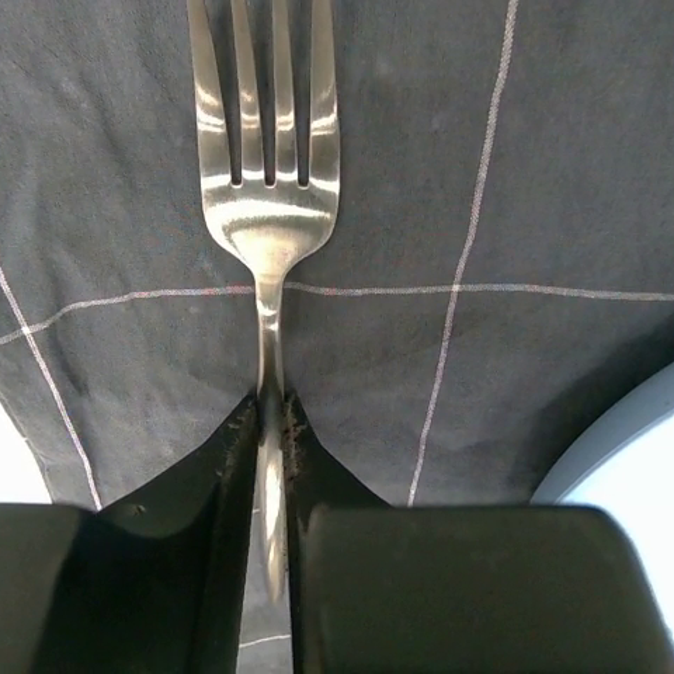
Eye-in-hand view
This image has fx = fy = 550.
How far left/right must the TCP travel to sit in line with the fork?

right 0.2 centimetres

